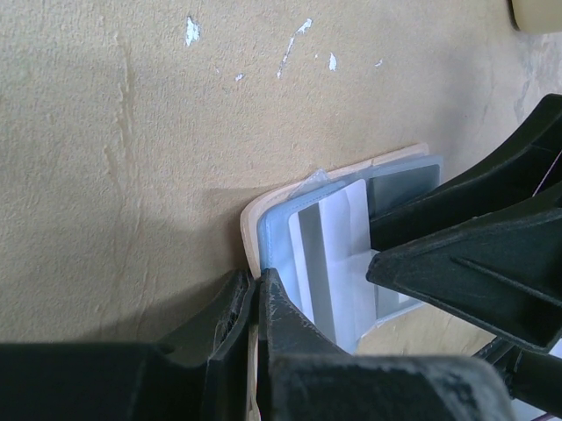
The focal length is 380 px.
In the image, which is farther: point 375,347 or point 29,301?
point 375,347

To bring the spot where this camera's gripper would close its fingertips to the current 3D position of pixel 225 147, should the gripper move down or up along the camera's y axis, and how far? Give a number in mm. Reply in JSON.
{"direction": "up", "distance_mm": 49}

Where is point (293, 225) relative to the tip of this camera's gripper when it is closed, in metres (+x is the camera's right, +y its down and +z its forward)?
(0.014, -0.020, 0.010)

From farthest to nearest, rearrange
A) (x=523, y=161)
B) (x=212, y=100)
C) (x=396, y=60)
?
1. (x=396, y=60)
2. (x=523, y=161)
3. (x=212, y=100)

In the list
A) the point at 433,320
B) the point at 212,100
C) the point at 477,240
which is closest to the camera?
the point at 212,100

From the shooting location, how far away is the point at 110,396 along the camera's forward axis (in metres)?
0.03

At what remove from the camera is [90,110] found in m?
0.11

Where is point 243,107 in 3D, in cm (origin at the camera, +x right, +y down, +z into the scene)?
(-1.4, -3.8, 14.1)

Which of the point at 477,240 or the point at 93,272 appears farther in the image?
the point at 477,240

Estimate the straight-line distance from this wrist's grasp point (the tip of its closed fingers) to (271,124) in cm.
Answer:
6.1

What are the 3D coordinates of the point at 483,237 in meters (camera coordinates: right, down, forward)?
(0.083, 0.011, 0.154)

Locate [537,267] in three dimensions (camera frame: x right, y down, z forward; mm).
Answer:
(106, 23, 155)

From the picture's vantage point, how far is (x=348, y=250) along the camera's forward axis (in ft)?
0.60

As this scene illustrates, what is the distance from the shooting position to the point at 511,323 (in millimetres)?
163

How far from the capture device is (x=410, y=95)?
21.8cm

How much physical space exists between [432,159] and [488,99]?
0.12 metres

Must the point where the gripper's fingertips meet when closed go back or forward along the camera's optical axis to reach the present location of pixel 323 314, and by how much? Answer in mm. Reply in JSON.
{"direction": "forward", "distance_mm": 31}

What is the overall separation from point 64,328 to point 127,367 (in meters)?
0.10

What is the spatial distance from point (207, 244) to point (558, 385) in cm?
45.0

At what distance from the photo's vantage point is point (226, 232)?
0.14 meters

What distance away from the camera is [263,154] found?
151 millimetres

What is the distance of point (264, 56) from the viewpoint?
144 millimetres

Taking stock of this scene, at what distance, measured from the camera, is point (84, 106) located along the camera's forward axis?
10.4cm

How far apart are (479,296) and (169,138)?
0.14m

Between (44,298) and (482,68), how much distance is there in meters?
0.31

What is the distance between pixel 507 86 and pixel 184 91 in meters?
0.31

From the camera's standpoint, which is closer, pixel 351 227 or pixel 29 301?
pixel 29 301
